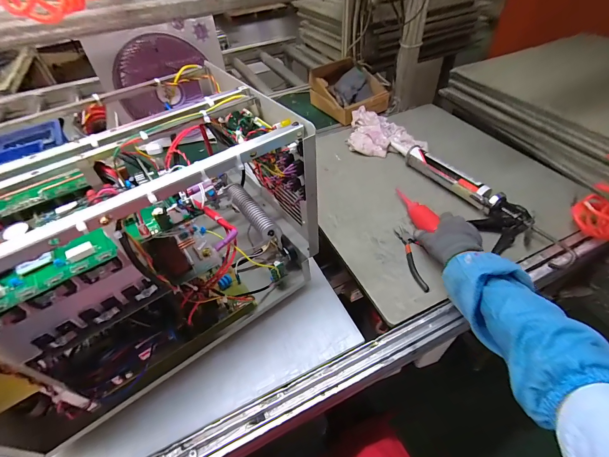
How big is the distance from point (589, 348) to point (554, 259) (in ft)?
1.073

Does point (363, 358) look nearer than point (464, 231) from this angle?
Yes

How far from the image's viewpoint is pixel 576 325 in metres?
0.335

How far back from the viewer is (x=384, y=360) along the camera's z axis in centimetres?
47.1

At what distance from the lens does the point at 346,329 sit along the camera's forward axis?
50.7 cm

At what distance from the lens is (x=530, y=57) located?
105.7cm

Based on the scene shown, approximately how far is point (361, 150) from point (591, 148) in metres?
0.527

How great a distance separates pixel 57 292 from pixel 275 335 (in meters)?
0.311

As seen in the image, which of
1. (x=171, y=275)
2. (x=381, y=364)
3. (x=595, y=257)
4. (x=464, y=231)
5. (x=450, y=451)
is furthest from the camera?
(x=450, y=451)

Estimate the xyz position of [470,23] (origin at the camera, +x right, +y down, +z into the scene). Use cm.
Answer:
(76.4, -94.4, 138.2)

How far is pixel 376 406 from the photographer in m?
1.117

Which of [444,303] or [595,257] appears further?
[595,257]

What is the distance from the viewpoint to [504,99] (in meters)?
0.830

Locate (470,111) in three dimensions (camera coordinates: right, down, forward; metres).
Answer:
(0.527, -0.372, 0.953)

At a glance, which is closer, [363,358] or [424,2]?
[363,358]

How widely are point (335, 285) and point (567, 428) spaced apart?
0.614 m

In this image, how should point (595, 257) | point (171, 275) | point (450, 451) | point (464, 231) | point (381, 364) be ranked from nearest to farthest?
point (171, 275) → point (381, 364) → point (464, 231) → point (595, 257) → point (450, 451)

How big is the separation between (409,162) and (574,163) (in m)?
0.390

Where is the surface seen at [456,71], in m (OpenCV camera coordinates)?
(0.477, -0.493, 0.944)

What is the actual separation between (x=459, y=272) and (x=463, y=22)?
150.9 centimetres

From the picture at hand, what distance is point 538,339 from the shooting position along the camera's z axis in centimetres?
33.6

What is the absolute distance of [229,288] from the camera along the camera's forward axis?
0.526 m

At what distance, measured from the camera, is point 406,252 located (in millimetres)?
598
